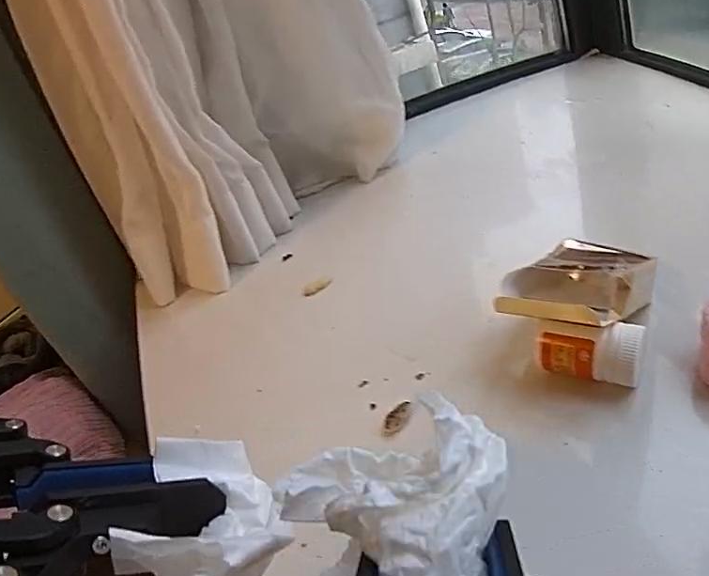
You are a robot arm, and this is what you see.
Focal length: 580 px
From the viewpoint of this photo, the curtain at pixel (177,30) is 0.524 metres away.
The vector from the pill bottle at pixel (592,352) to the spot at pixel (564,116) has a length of 0.452 metres.
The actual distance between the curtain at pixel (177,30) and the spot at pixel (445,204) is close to 0.333 metres.
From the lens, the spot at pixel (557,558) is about 0.269 metres away.
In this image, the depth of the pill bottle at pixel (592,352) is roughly 0.333 metres.
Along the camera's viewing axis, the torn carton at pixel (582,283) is 0.347 metres out.
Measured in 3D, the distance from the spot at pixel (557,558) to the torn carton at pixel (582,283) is 0.172 metres.
